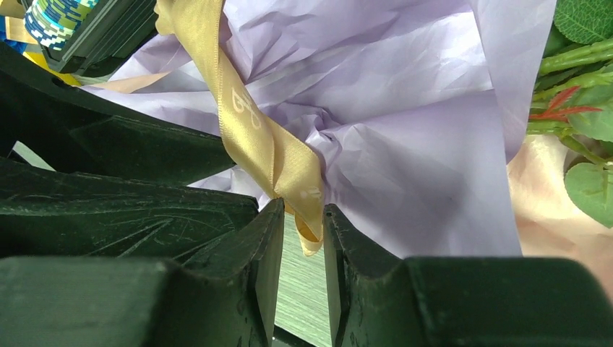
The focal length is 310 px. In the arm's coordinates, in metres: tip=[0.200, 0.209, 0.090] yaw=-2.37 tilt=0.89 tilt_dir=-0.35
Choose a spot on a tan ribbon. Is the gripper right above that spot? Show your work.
Tan ribbon: pixel (273, 155)
Spot straight below the gripper: (301, 210)
Offset right in the picture: about -0.010 m
Offset up in the picture: about 0.026 m
Picture right, in the arm's axes = (cos(yaw), sin(yaw)) = (cos(-2.37), sin(-2.37)) = (-0.717, -0.697)
Picture up, in the arm's axes = (-sin(yaw), cos(yaw)) = (0.697, -0.717)
Move = offset right * picture right + offset up * picture up = -0.010 * (-0.717, -0.697) + 0.026 * (0.697, -0.717) = (0.025, -0.012) m
New position = tip + move = (0.200, 0.209) + (0.025, -0.012) = (0.225, 0.197) m
Distance to move = sqrt(0.025^2 + (-0.012)^2) = 0.028 m
Lined up (within 0.02 m)? 0.028 >= 0.02, so no
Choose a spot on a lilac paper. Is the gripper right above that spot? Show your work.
Lilac paper: pixel (371, 74)
Spot straight below the gripper: (301, 210)
Offset right in the picture: about 0.020 m
Offset up in the picture: about 0.069 m
Picture right, in the arm's axes = (cos(yaw), sin(yaw)) = (cos(-2.37), sin(-2.37)) = (-0.717, -0.697)
Picture up, in the arm's axes = (-sin(yaw), cos(yaw)) = (0.697, -0.717)
Move = offset right * picture right + offset up * picture up = 0.020 * (-0.717, -0.697) + 0.069 * (0.697, -0.717) = (0.034, -0.063) m
New position = tip + move = (0.200, 0.209) + (0.034, -0.063) = (0.234, 0.146) m
Distance to move = sqrt(0.034^2 + (-0.063)^2) = 0.072 m
Lined up (within 0.02 m)? 0.072 >= 0.02, so no
